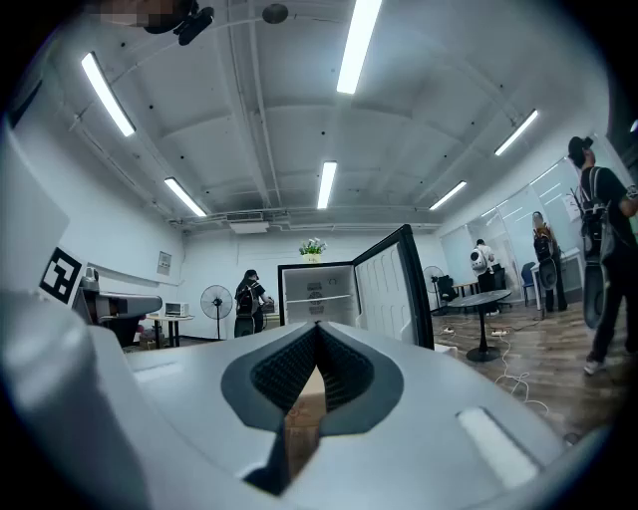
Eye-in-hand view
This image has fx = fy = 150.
Prompt: Is the spot at pixel column 361, row 271 more than 1.2 m from where the picture was taken?
Response: no

Prompt: is the spot at pixel column 226, row 140 closer than 1.5 m to the camera
Response: no

Prompt: Which one is closer to the lens, the spot at pixel column 304, row 151 or the spot at pixel column 348, row 189, in this image?
Response: spot at pixel column 304, row 151

Prompt: Ranking the spot at pixel column 189, row 257 and the spot at pixel column 229, row 179 by distance from the camera, which comes out farther?
Response: spot at pixel column 189, row 257

Prompt: Tell me the distance from the viewpoint to the spot at pixel column 444, row 157. Use m. Just the number.
Response: 2.69

Prompt: If you measured straight from the spot at pixel column 229, row 179 to the spot at pixel column 304, row 151 with a ruler, what would you get, in m? Just the number.
Response: 1.66

Prompt: Measure the spot at pixel column 226, row 140 to the spot at pixel column 189, row 257, straight line. Use m. Just the number.
Response: 3.45

